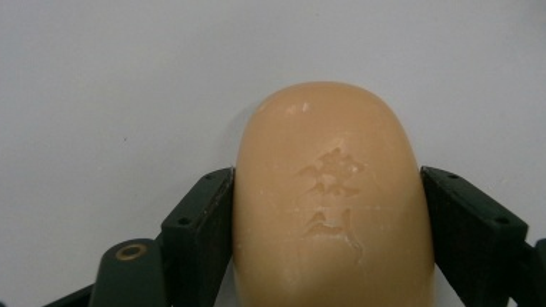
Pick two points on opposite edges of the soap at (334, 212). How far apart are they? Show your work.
Physical size ≈ 5.2 cm
Edges: (233, 212), (426, 212)
Size in the image = 426 - 233 = 193 px
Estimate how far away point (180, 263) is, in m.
0.067
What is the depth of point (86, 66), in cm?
12.7
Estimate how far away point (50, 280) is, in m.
0.098
